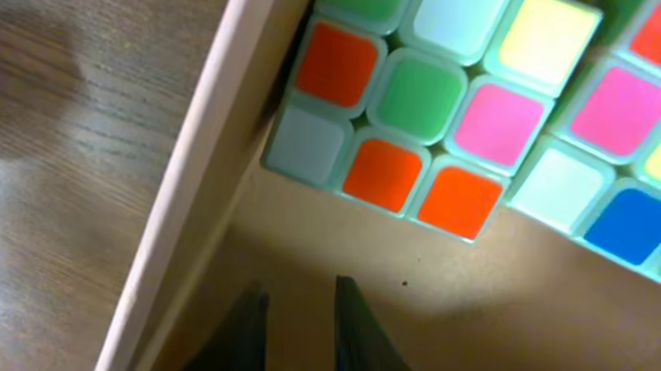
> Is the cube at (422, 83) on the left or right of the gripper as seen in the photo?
right
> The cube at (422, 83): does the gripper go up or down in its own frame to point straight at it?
up
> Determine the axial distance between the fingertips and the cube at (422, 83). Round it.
0.01 m
